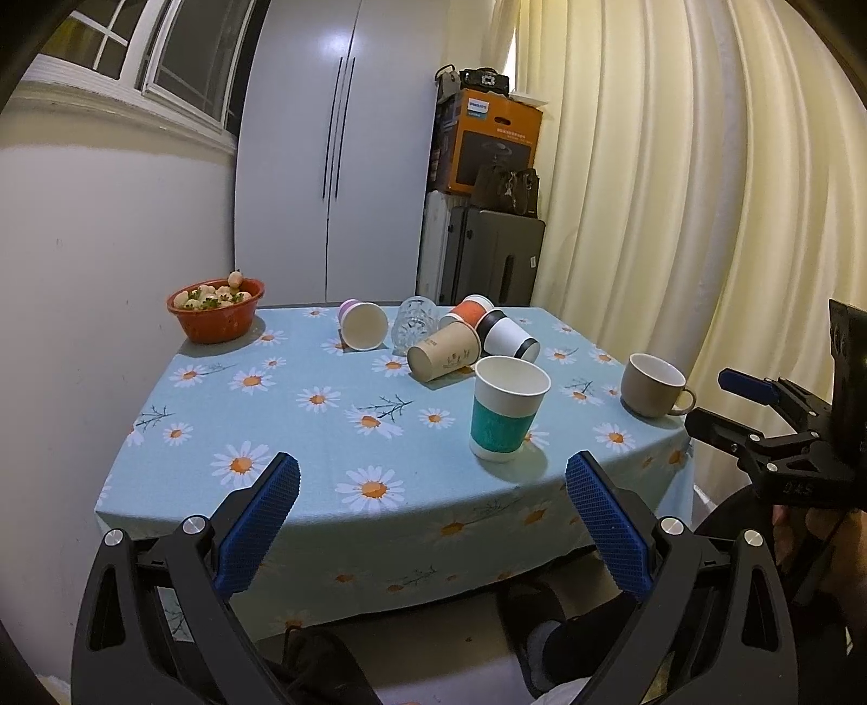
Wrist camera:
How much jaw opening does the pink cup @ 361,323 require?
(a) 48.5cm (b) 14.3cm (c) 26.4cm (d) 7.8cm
d
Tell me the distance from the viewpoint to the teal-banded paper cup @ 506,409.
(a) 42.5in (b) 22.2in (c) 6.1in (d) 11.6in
d
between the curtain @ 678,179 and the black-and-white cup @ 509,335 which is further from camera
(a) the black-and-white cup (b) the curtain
b
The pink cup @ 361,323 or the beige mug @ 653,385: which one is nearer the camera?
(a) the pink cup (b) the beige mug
b
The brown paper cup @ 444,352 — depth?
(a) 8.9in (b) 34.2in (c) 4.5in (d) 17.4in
d
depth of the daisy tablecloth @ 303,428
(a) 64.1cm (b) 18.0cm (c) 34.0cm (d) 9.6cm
c
